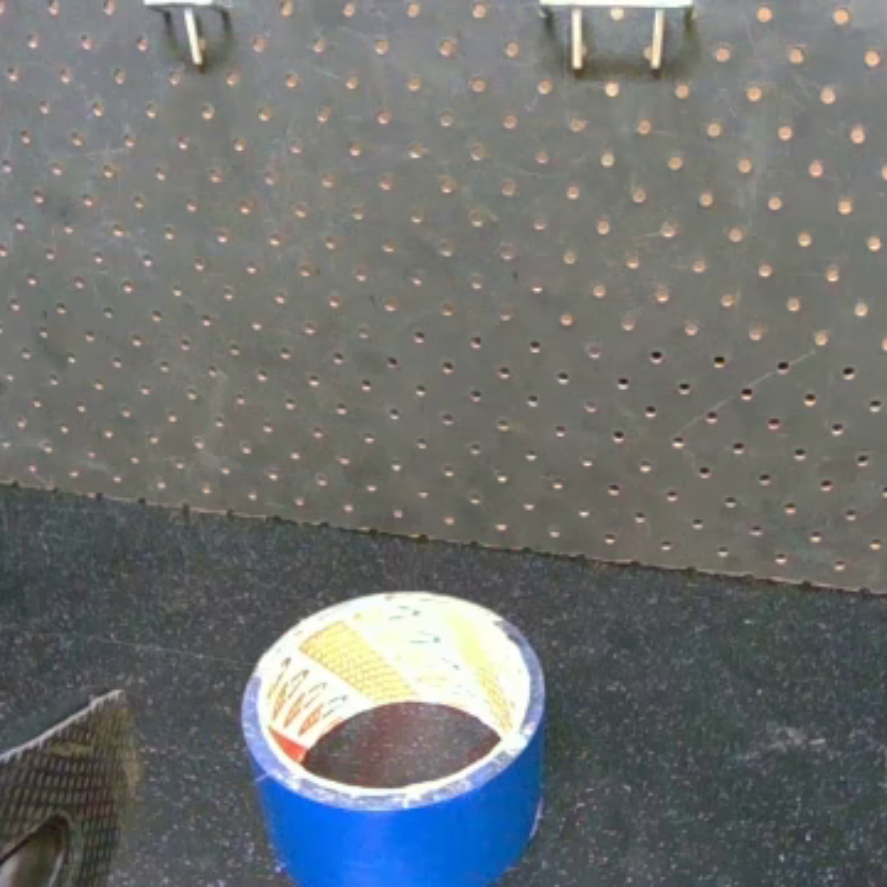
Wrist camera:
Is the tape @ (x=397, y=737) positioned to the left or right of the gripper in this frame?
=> Should be left.
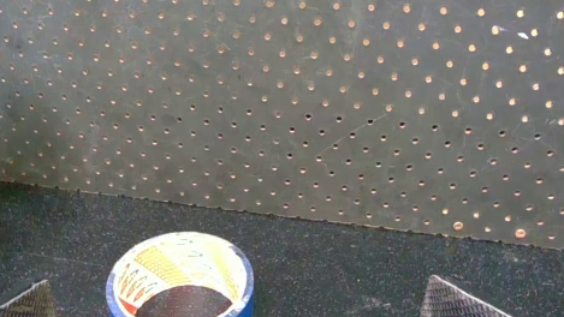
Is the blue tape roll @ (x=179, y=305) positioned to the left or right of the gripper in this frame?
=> Should be left.
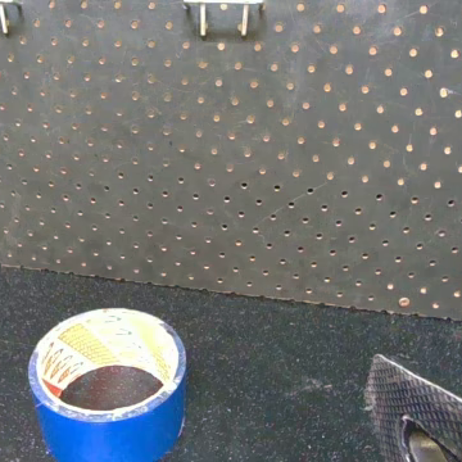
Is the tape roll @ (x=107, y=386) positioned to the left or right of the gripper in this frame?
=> Should be left.
